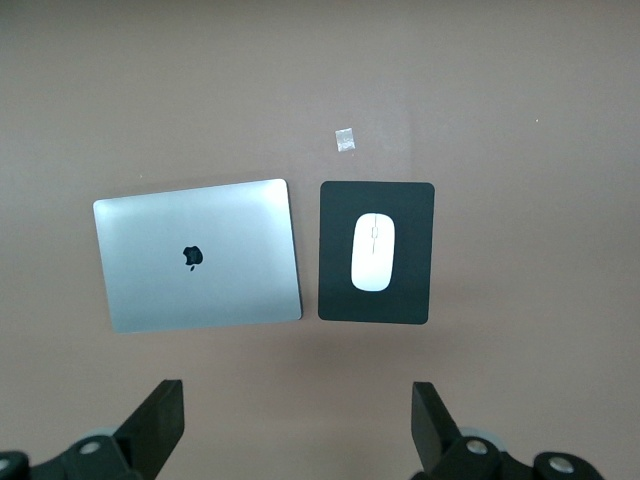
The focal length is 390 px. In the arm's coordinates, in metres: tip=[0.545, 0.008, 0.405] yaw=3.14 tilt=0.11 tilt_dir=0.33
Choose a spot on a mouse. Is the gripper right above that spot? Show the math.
Mouse: at (374, 232)
Spot straight below the gripper: (345, 251)
Offset right in the picture ≈ 0.042 m
Offset up in the picture ≈ 0.028 m
Picture right, in the arm's axes = (cos(yaw), sin(yaw)) = (cos(3.14), sin(3.14)) = (-1.000, 0.002)
Picture up, in the arm's axes = (-sin(yaw), cos(yaw)) = (-0.002, -1.000)
Move = offset right × picture right + offset up × picture up = 0.042 × (-1.000, 0.002) + 0.028 × (-0.002, -1.000) = (-0.042, -0.028) m
Goal = tip + move = (0.545, 0.008) + (-0.042, -0.028) = (0.503, -0.020) m
Distance to move = √((-0.042)² + (-0.028)²) = 0.050 m
Lined up (within 0.02 m)? 0.050 ≥ 0.02, so no
